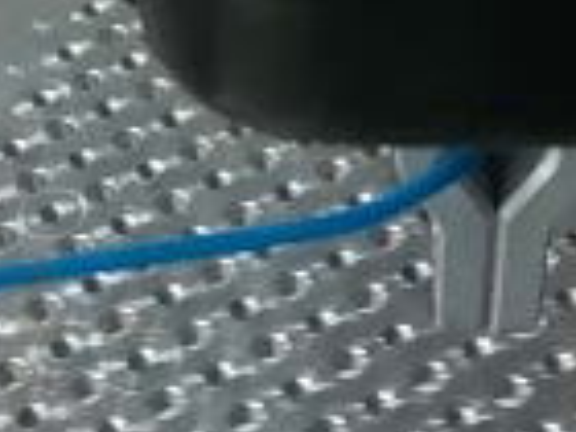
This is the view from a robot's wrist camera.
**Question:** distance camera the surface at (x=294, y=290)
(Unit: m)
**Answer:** about 0.323 metres

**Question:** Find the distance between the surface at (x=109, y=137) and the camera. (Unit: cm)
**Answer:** about 35.3 centimetres

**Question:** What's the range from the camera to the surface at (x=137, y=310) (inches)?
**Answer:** about 12.4 inches

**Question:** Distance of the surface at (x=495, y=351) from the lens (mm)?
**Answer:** about 303 millimetres

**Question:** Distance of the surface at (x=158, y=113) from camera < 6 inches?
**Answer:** no

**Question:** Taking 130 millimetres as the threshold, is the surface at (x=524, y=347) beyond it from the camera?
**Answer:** yes

